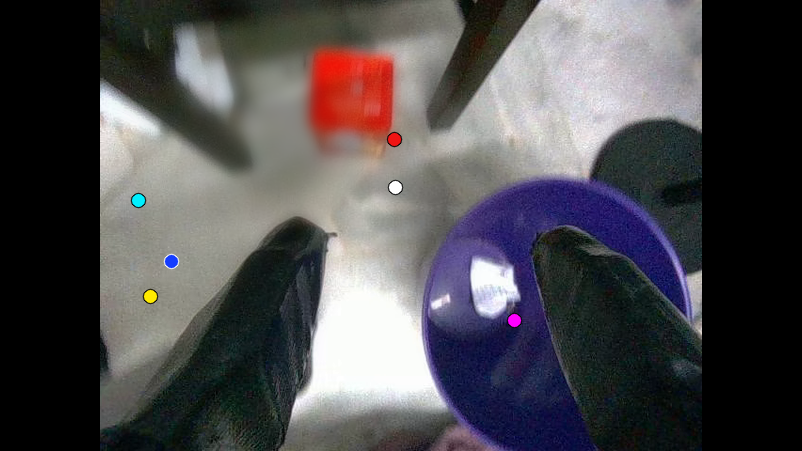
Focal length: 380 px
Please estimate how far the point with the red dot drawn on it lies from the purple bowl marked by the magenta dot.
352 mm
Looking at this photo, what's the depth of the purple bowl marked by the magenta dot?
618 mm
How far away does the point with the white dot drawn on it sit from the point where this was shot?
630 mm
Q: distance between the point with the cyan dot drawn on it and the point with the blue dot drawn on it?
105 mm
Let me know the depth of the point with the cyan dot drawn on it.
584 mm
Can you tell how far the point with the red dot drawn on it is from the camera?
631 mm
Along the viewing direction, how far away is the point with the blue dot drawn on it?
591 mm
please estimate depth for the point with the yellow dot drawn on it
586 mm
